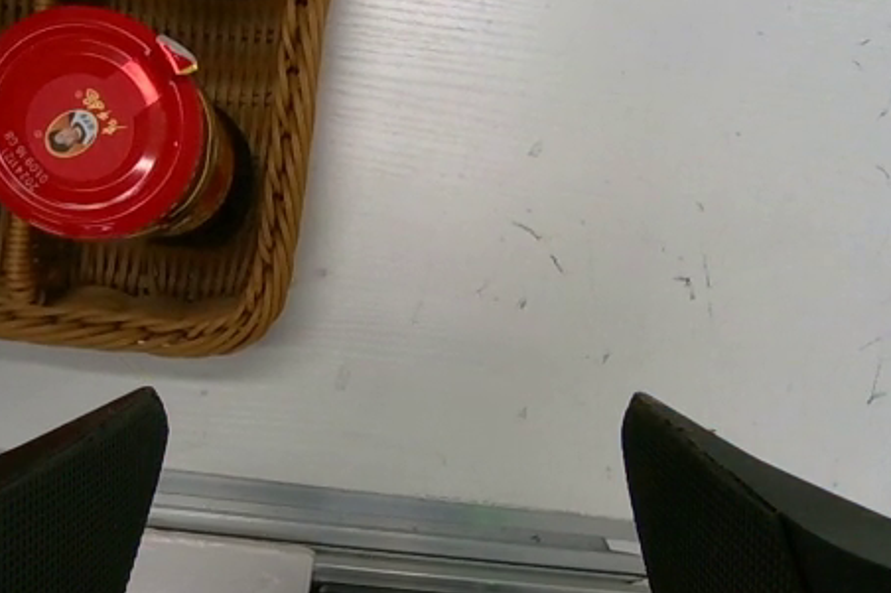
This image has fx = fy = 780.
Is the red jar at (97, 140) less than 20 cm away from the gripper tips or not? yes
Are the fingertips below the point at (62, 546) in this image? no
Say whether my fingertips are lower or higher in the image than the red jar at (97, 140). lower
